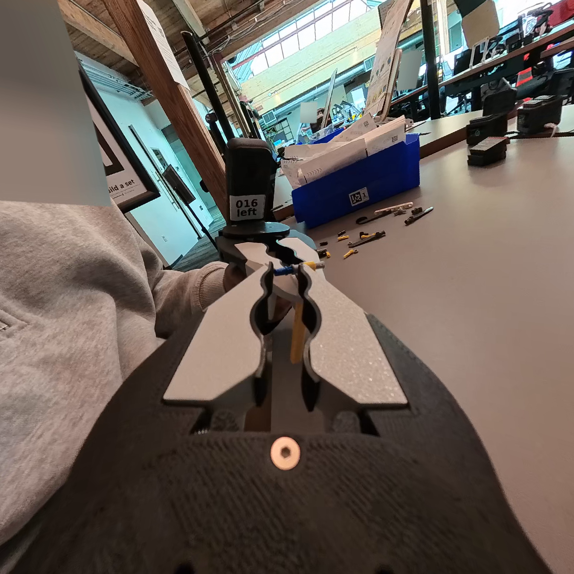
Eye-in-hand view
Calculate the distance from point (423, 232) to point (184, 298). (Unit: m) Around 0.372 metres.
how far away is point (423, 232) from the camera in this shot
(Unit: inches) That's 14.6 inches.
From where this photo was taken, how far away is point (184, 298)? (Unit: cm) About 34.7 centimetres from the camera.
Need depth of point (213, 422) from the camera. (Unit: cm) Roughly 5.8 centimetres from the viewpoint.
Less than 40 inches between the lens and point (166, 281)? yes
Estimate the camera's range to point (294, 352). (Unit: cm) The camera is 17.4 centimetres from point (294, 352).
